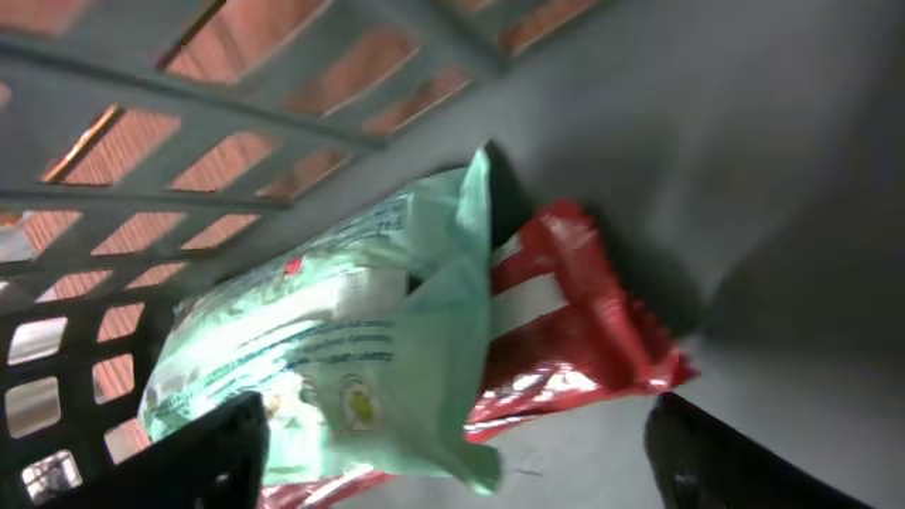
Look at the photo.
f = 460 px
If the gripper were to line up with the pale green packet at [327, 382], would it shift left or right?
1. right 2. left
2. left
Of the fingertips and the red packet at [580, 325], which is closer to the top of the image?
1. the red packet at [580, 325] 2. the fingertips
1. the red packet at [580, 325]
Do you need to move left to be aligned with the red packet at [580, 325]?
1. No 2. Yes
1. No
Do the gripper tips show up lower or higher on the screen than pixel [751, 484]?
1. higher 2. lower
1. higher
